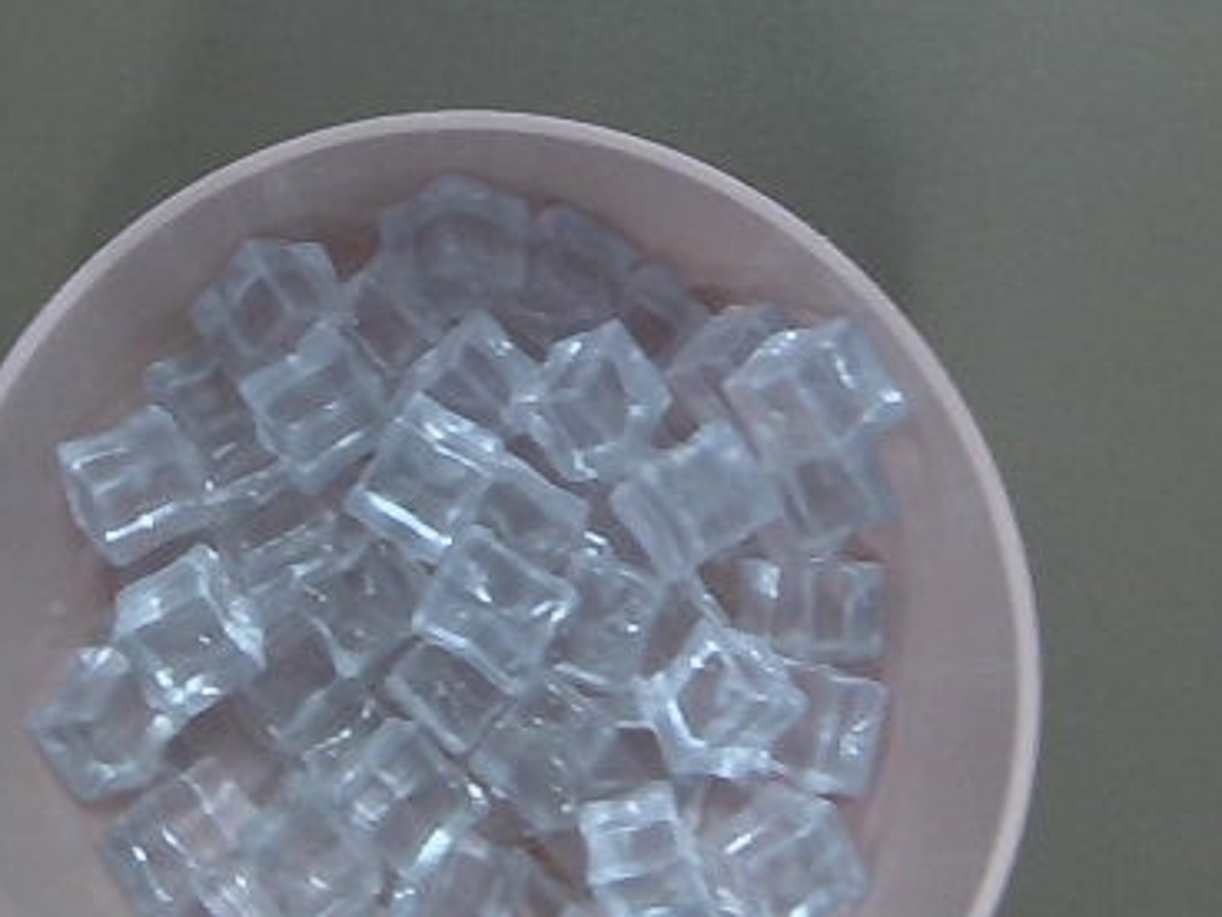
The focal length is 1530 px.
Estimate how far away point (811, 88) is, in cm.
37.0
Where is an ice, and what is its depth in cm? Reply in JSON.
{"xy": [104, 735], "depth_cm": 31.0}
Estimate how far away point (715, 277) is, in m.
0.310
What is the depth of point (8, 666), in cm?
30.1
